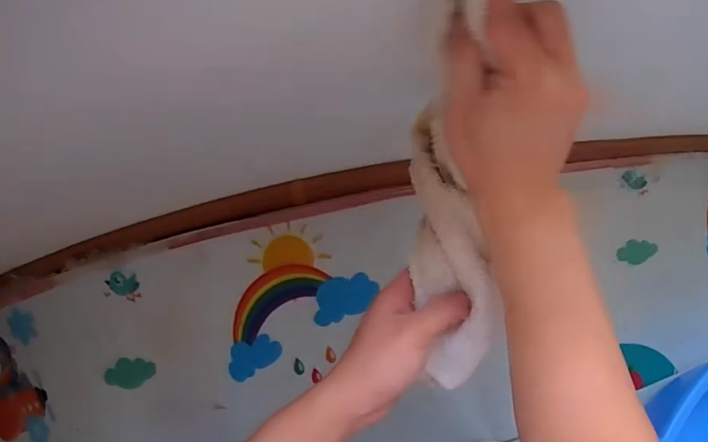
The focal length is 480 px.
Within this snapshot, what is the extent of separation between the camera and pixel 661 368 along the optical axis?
0.671 meters

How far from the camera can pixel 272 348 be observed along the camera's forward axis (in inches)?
24.93

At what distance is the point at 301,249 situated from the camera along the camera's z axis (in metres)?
0.664

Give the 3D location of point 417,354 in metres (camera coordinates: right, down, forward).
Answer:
(0.038, 0.083, 0.284)

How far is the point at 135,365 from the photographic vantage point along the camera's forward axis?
2.060 ft

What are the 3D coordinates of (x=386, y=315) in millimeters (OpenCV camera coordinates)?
(21, 60, 301)

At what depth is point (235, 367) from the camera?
2.029 ft

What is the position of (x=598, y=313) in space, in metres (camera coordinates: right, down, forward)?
(0.141, 0.052, 0.246)

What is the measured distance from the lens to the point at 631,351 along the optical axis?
682mm

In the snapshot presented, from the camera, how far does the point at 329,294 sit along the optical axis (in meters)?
0.667

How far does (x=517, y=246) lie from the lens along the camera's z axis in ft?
0.817

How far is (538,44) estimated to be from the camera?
21.9cm
